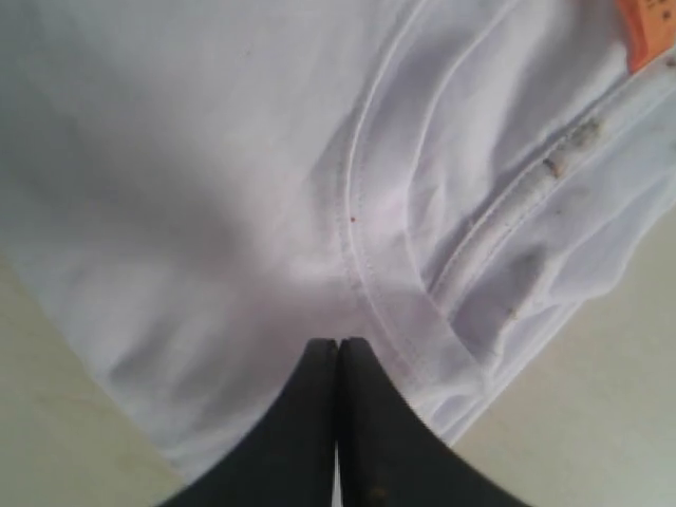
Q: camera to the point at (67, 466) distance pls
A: 6.2 inches.
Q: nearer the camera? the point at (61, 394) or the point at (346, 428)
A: The point at (346, 428).
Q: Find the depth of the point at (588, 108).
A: 6.1 inches.
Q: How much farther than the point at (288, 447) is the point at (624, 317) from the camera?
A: 3.4 inches.
